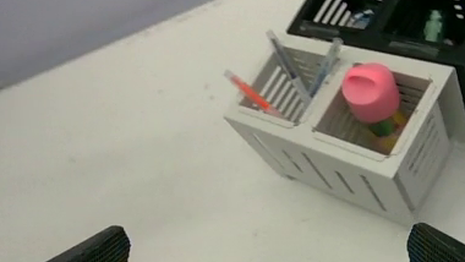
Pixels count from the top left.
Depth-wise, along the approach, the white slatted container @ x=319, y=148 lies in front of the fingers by 187mm.
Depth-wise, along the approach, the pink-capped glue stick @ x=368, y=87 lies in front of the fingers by 209mm.
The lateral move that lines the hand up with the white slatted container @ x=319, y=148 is 41mm to the right.
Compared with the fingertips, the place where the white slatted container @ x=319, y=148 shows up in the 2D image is higher.
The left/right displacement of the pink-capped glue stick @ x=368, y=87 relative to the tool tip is 78mm to the right.
